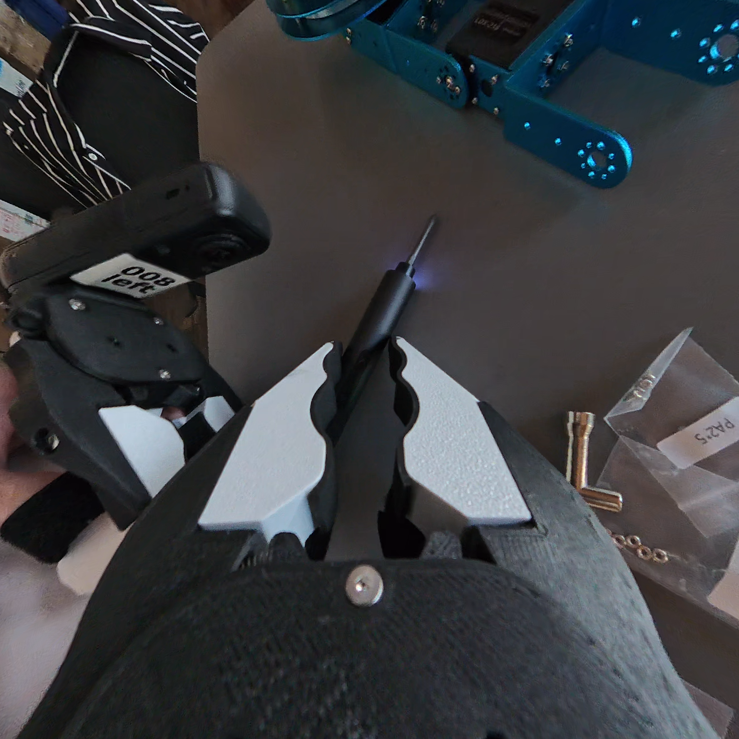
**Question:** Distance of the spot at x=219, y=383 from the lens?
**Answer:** roughly 18.5 cm

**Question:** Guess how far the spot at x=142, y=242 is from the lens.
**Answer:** roughly 11.9 cm

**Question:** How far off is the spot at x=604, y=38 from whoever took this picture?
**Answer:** roughly 13.7 cm

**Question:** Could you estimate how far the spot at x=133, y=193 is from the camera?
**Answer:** roughly 11.9 cm

